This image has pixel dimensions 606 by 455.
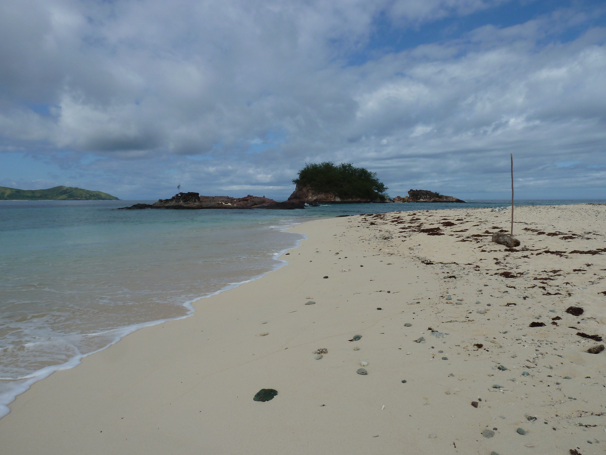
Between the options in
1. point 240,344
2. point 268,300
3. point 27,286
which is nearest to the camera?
point 240,344

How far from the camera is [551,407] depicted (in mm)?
2107

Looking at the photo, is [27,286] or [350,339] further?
[27,286]

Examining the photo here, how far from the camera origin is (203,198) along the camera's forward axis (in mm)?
59719

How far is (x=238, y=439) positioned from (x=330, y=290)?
3577mm

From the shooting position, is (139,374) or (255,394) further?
(139,374)

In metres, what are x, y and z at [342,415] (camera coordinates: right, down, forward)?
(0.30, 1.40, 2.25)

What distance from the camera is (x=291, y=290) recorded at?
575 cm

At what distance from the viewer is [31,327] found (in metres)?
4.25

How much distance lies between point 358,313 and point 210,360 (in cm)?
208

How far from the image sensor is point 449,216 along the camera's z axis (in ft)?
54.7

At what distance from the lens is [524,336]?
3.16 m

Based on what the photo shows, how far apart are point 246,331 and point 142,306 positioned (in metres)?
2.29

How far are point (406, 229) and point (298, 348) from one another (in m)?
11.7

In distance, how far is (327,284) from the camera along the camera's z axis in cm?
591

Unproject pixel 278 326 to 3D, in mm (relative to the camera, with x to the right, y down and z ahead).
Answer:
(-330, 1328, 4055)

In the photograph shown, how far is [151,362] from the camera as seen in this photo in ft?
10.7

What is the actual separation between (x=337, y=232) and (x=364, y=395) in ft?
42.4

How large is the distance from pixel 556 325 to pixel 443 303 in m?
1.27

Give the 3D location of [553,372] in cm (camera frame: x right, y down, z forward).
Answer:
(208, 121, 251)

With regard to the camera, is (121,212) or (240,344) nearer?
(240,344)

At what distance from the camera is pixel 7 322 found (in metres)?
4.45

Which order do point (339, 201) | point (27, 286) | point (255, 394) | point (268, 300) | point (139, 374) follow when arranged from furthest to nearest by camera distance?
point (339, 201)
point (27, 286)
point (268, 300)
point (139, 374)
point (255, 394)
